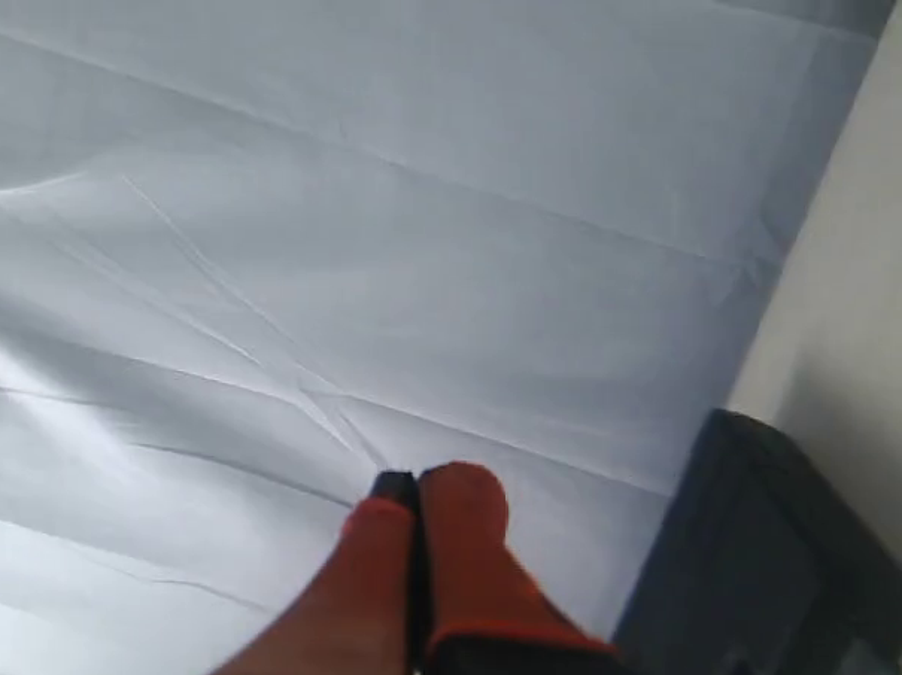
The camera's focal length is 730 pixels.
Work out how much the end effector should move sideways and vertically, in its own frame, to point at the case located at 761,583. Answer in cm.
19.4 right, 20.9 down

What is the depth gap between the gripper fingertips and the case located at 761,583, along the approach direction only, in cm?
23.8

